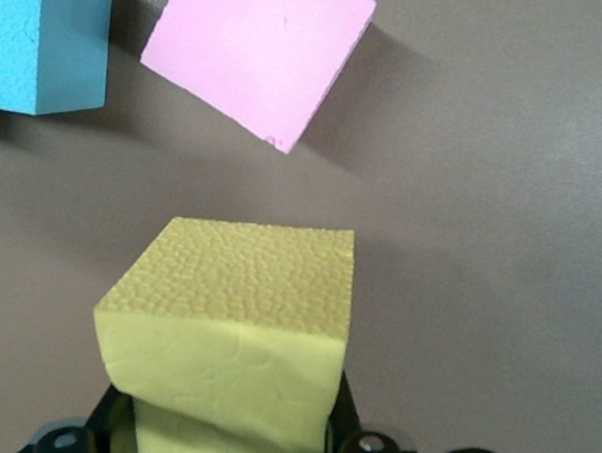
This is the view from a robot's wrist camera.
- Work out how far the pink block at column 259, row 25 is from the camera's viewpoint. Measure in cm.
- About 18.4 centimeters
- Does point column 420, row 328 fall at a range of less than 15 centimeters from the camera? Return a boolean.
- False
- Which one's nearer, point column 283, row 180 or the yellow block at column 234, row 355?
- The yellow block at column 234, row 355
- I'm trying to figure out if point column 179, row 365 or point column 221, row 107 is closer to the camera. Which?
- Point column 179, row 365
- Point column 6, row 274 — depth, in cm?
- About 28.1 centimeters
